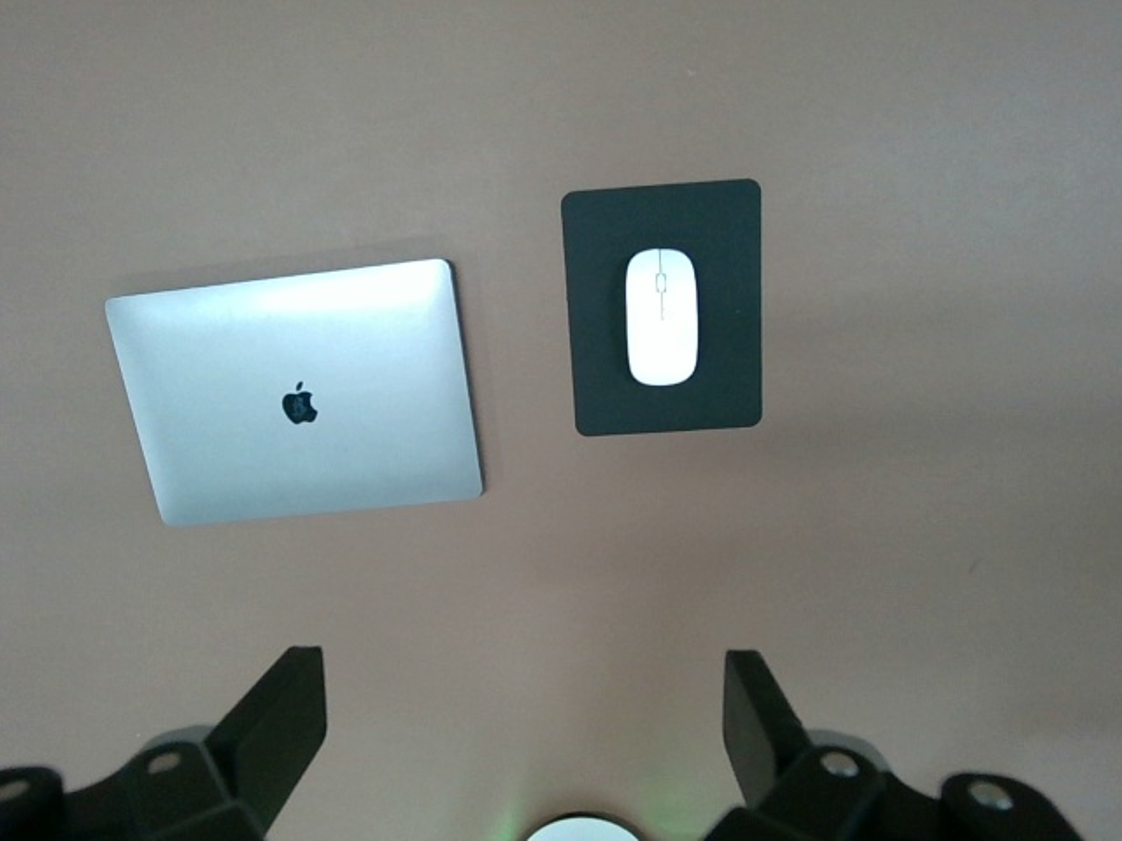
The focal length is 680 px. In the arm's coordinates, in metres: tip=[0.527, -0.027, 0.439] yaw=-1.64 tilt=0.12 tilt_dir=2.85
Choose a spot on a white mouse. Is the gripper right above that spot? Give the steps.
White mouse: at (660, 272)
Spot straight below the gripper: (568, 396)
Offset right in the image: about 0.077 m
Offset up in the image: about 0.106 m
Image right, in the arm's axes = (cos(yaw), sin(yaw)) = (cos(-1.64), sin(-1.64)) = (-0.069, -0.998)
Image up, in the arm's axes = (-sin(yaw), cos(yaw)) = (0.998, -0.069)
Move = offset right * image right + offset up * image up = 0.077 * (-0.069, -0.998) + 0.106 * (0.998, -0.069) = (0.100, -0.084) m
Target = tip + move = (0.527, -0.027) + (0.100, -0.084) = (0.627, -0.111) m
Distance to move = sqrt(0.100^2 + (-0.084)^2) = 0.131 m
Lined up (within 0.02 m)? 0.131 >= 0.02, so no
